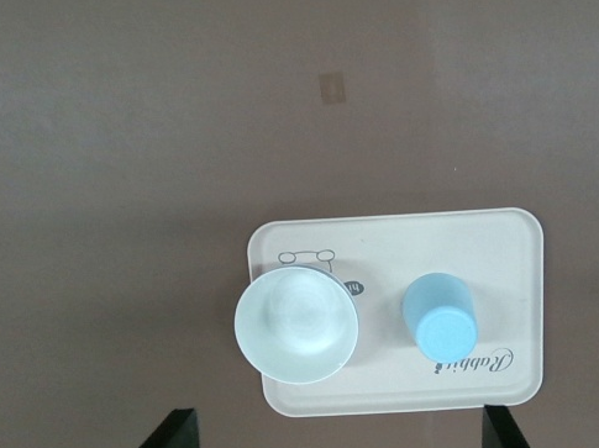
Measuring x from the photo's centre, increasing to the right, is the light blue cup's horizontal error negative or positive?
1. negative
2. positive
2

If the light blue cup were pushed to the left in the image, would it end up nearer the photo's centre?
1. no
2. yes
2

